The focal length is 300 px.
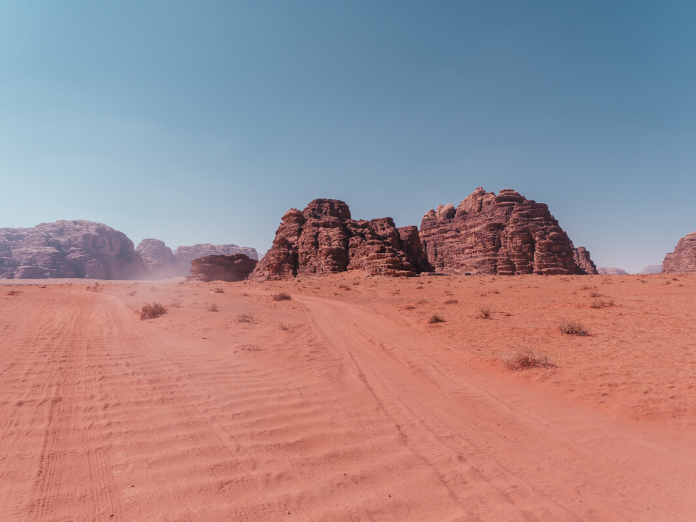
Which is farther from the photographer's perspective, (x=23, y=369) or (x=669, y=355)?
(x=669, y=355)

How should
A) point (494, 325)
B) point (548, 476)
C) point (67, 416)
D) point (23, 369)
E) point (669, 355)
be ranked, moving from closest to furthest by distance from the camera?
point (548, 476) < point (67, 416) < point (23, 369) < point (669, 355) < point (494, 325)

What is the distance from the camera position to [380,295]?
73.1 feet

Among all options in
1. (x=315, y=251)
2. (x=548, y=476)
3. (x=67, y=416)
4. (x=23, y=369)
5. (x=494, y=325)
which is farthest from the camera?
(x=315, y=251)

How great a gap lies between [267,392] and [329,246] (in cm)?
4409

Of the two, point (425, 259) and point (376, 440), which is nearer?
point (376, 440)

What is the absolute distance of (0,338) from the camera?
25.5 ft

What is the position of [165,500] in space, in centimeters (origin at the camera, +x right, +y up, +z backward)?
(-156, -204, -252)

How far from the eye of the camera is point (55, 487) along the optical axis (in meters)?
2.58

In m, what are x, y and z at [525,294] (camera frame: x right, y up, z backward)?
(11.41, -2.19, -19.80)

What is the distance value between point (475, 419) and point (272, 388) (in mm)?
3275

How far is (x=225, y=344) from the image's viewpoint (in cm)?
806

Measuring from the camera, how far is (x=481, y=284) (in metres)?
29.2

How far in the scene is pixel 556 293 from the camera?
19.9 meters

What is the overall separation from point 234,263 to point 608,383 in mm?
64846

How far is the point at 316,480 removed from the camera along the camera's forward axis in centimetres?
295

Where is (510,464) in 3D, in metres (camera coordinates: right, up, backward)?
(1.82, -2.28, -3.44)

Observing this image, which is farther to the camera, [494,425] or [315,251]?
[315,251]

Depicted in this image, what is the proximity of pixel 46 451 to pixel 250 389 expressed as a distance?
2.54 metres

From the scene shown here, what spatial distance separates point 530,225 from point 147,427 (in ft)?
218

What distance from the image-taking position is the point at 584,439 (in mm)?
4012

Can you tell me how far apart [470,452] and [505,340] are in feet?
19.2

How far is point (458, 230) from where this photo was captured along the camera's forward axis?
7386 cm
